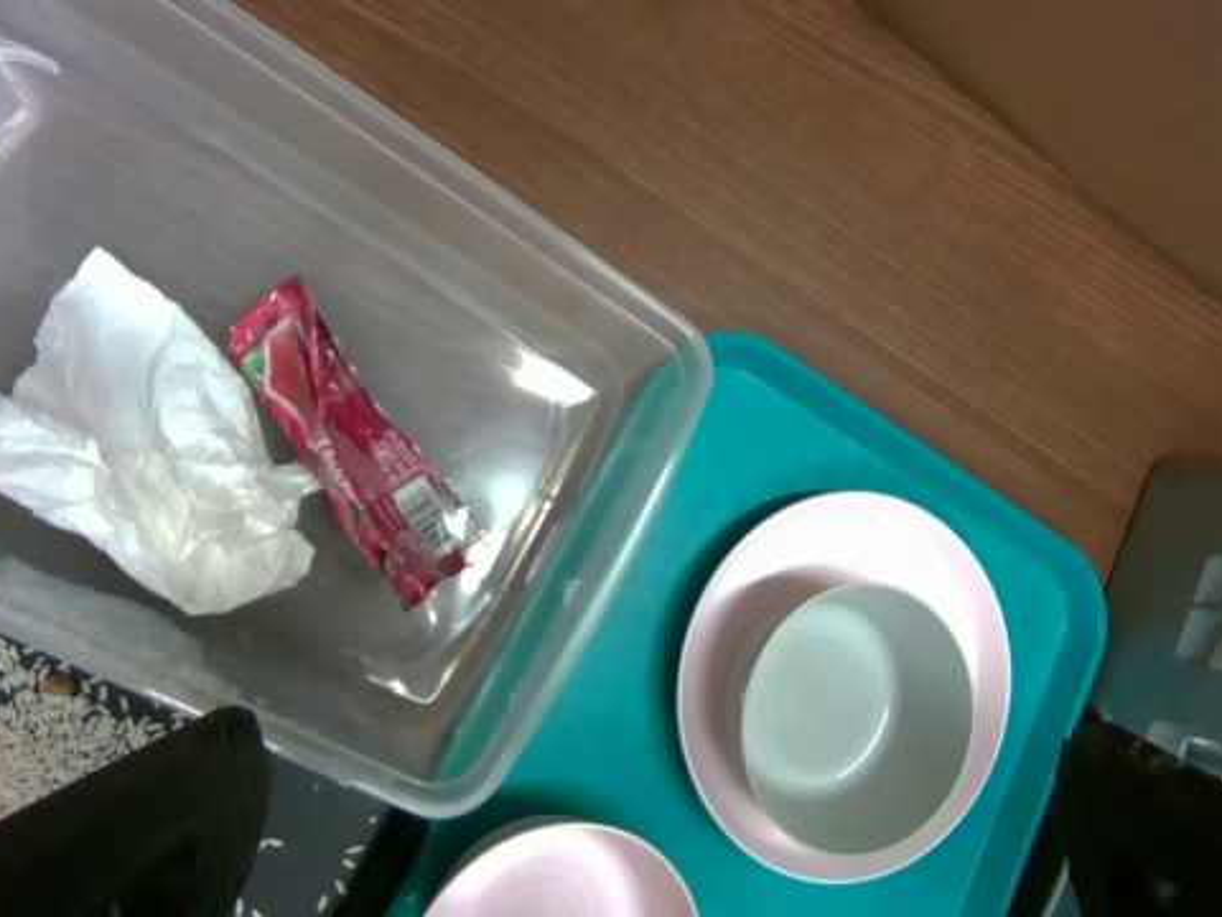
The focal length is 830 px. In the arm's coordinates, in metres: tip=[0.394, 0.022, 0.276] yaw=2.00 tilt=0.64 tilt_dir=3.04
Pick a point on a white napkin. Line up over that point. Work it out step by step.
White napkin: pixel (118, 444)
Spot straight below the gripper: (432, 589)
Error right in the image ≈ -0.112 m
Error up in the image ≈ 0.053 m
Image right, in the arm's axes = (cos(yaw), sin(yaw)) = (cos(2.00), sin(2.00)) = (-0.416, 0.909)
Image up, in the arm's axes = (-sin(yaw), cos(yaw)) = (-0.909, -0.416)
Move = error right × image right + error up × image up = -0.112 × (-0.416, 0.909) + 0.053 × (-0.909, -0.416) = (-0.002, -0.124) m
Goal = tip + move = (0.394, 0.022) + (-0.002, -0.124) = (0.392, -0.102) m
Distance to move = √((-0.002)² + (-0.124)²) = 0.124 m
Lined up before moving (within 0.02 m)? 0.124 ≥ 0.02, so no
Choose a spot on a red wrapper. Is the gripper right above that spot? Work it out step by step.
Red wrapper: pixel (400, 513)
Spot straight below the gripper: (432, 589)
Error right in the image ≈ -0.016 m
Error up in the image ≈ 0.032 m
Image right, in the arm's axes = (cos(yaw), sin(yaw)) = (cos(2.00), sin(2.00)) = (-0.416, 0.909)
Image up, in the arm's axes = (-sin(yaw), cos(yaw)) = (-0.909, -0.416)
Move = error right × image right + error up × image up = -0.016 × (-0.416, 0.909) + 0.032 × (-0.909, -0.416) = (-0.022, -0.028) m
Goal = tip + move = (0.394, 0.022) + (-0.022, -0.028) = (0.372, -0.006) m
Distance to move = √((-0.022)² + (-0.028)²) = 0.036 m
Lined up (within 0.02 m)? 0.036 ≥ 0.02, so no
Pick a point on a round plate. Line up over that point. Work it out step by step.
Round plate: pixel (849, 538)
Spot straight below the gripper: (432, 589)
Error right in the image ≈ 0.200 m
Error up in the image ≈ 0.024 m
Image right, in the arm's axes = (cos(yaw), sin(yaw)) = (cos(2.00), sin(2.00)) = (-0.416, 0.909)
Image up, in the arm's axes = (-sin(yaw), cos(yaw)) = (-0.909, -0.416)
Move = error right × image right + error up × image up = 0.200 × (-0.416, 0.909) + 0.024 × (-0.909, -0.416) = (-0.105, 0.172) m
Goal = tip + move = (0.394, 0.022) + (-0.105, 0.172) = (0.289, 0.194) m
Distance to move = √((-0.105)² + 0.172²) = 0.202 m
Lined up before moving (within 0.02 m)? 0.202 ≥ 0.02, so no
